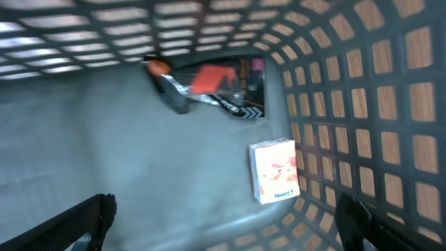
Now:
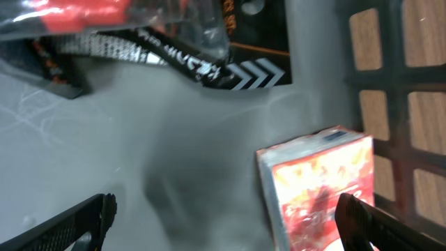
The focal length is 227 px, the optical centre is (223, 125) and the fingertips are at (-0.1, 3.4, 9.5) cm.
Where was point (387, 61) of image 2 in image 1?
[297, 112]
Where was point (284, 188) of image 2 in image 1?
[259, 157]
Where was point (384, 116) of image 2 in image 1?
[298, 133]
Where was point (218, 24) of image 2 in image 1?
[239, 93]
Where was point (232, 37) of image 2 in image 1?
[244, 98]
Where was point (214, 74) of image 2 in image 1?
[237, 111]
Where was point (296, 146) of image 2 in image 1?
[265, 142]
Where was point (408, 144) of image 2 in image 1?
[306, 144]
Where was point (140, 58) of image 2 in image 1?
[210, 102]
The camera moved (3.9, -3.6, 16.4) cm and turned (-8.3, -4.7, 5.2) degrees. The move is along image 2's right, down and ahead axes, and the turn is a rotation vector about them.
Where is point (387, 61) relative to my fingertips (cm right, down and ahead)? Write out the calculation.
Same point in image 1: (297, 112)
Lens distortion: small
Without the rotation = (297, 112) rotated by (8.3, 4.7, -5.2) degrees = (317, 70)
Parallax in x = 317 − 387 = -70 px
Pixels from centre = 317 − 223 = 94 px
Depth = (focal length × move right − pixels from centre × move ahead) / parallax = (227 × 3.9 − 94 × 16.4) / (-70) = (885.3 − 1541.6) / (-70) = -656.3 / (-70) = 9.4 cm
Right of the camera ≈ 6.9 cm
Down from the camera ≈ -2.7 cm
Offset = (right, down, depth) − fingertips = (6.9, -2.7, 9.4) − (-0.1, 3.4, 9.5) = (7.0, -6.1, -0.1) cm
Would closing now pinch that exact spot? no
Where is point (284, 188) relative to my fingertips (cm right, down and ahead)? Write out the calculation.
Same point in image 1: (259, 157)
Lens distortion: small
Without the rotation = (259, 157) rotated by (8.3, 4.7, -5.2) degrees = (279, 120)
Parallax in y = 120 − 188 = -68 px
Pixels from centre = 120 − 125 = -5 px
Depth = (focal length × move down − pixels from centre × move ahead) / parallax = (227 × (-3.6) − (-5) × 16.4) / (-68) = (-817.2 − (-82)) / (-68) = -735.2 / (-68) = 10.8 cm
Right of the camera = (x − centre x) × depth / focal length = (284 − 223) × 10.8 / 227 = 2.9 cm
Down from the camera = (y − centre y) × depth / focal length = (188 − 125) × 10.8 / 227 = 3.0 cm
Offset = (right, down, depth) − fingertips = (2.9, 3.0, 10.8) − (-0.1, 3.4, 9.5) = (3.0, -0.4, 1.3) cm
Would closing now pinch that exact spot? maybe
